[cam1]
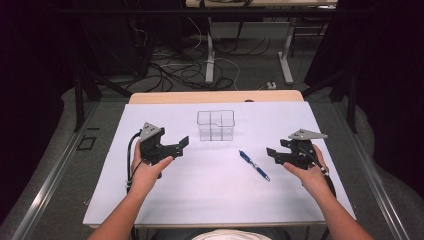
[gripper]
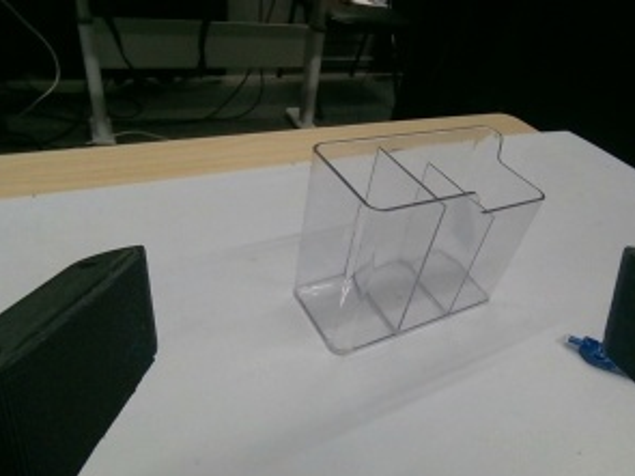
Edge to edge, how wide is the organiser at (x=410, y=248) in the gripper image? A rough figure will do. around 5 in
